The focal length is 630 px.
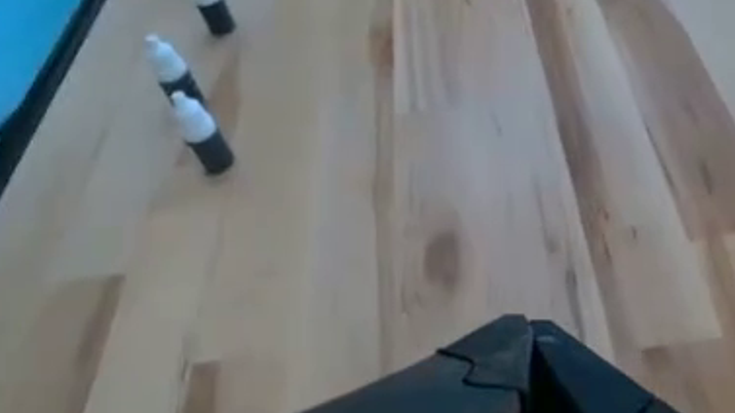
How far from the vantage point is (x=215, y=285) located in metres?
0.31

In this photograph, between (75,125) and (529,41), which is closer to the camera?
(529,41)

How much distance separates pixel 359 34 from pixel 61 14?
0.820 feet

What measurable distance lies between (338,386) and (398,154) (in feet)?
0.44

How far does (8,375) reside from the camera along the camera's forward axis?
307mm

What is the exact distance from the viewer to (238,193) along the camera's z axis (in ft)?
1.15

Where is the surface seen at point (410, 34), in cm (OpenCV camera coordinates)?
(2.9, -11.1, 41.5)

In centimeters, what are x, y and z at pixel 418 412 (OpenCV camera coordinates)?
(0.5, 2.1, 6.5)

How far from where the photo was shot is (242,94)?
41.0cm

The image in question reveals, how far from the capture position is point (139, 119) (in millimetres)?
416

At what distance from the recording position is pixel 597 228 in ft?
0.91

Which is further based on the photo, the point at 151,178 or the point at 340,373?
the point at 151,178

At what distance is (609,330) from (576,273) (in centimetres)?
3.1

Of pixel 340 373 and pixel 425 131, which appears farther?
pixel 425 131

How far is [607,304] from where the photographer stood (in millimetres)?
252

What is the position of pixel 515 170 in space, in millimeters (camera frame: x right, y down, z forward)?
(75, -18, 314)

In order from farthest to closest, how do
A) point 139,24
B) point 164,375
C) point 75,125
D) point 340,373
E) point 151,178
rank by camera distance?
point 139,24 → point 75,125 → point 151,178 → point 164,375 → point 340,373

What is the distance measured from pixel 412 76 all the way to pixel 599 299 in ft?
0.61

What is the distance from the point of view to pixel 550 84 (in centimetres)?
35.1

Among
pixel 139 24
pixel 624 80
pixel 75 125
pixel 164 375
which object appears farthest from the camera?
pixel 139 24

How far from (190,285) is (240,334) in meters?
0.04

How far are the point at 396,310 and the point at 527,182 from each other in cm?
9.3

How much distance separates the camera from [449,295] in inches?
10.83
